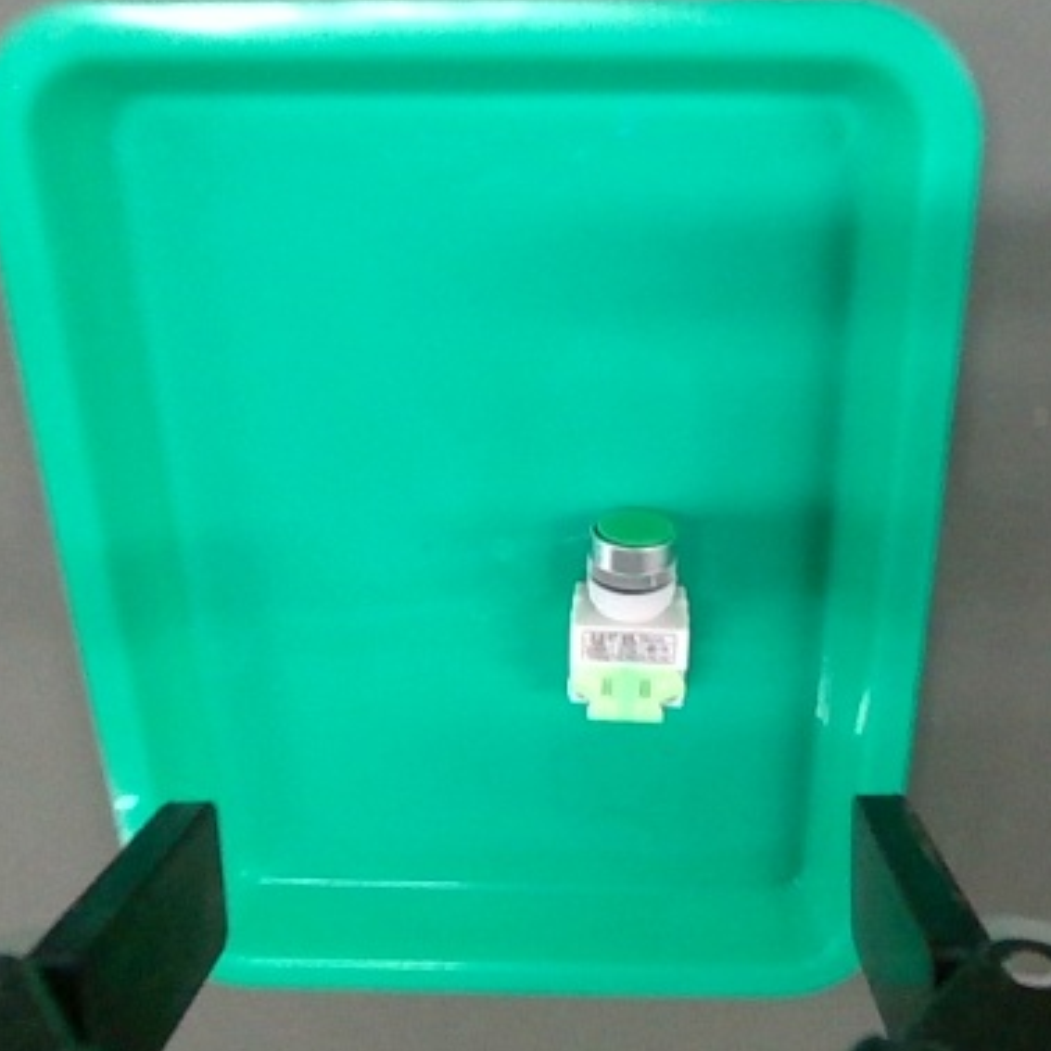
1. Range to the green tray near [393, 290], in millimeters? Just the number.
320
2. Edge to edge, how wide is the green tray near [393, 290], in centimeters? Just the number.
26.3
